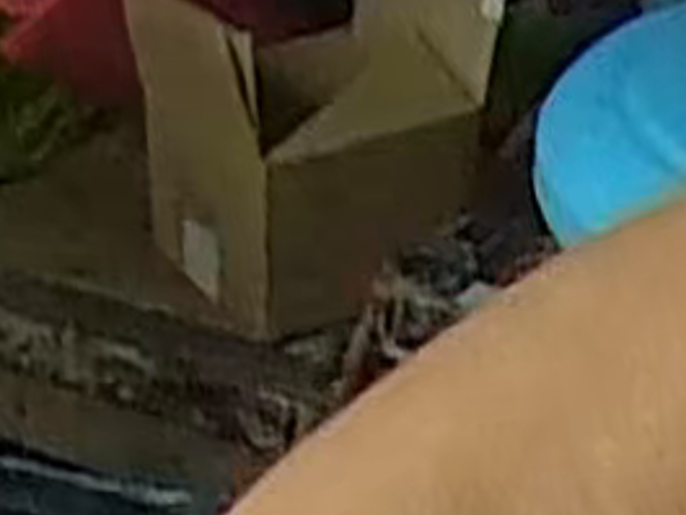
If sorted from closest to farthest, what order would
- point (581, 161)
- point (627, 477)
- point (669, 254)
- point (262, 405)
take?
point (627, 477)
point (669, 254)
point (581, 161)
point (262, 405)

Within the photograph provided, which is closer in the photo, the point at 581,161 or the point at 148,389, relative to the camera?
the point at 581,161

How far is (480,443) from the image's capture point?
0.923ft

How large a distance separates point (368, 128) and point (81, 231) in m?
0.204

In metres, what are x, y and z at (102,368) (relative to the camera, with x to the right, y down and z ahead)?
(-0.128, 0.059, 1.047)

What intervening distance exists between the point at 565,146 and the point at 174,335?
1.201 ft

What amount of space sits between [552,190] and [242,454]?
33.9cm

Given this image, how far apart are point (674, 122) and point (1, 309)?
0.511 metres

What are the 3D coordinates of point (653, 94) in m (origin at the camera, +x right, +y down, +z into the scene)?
(0.113, -0.059, 0.722)

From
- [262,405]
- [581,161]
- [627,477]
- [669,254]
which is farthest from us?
[262,405]

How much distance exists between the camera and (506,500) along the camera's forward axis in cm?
27.3

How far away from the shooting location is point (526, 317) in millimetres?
306

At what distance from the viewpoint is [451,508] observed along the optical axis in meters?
0.274

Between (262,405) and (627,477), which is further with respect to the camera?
(262,405)

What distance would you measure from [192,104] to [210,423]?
6.45 inches

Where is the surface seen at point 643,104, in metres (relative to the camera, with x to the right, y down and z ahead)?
(0.109, -0.056, 0.720)

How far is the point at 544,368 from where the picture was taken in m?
0.290

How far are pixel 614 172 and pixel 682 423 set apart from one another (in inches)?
16.92

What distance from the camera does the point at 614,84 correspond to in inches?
28.98

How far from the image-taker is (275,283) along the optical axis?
103.4 centimetres

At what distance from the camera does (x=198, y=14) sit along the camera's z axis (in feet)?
3.063

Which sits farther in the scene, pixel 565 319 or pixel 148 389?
pixel 148 389

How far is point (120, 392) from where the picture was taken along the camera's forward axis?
1.040 meters
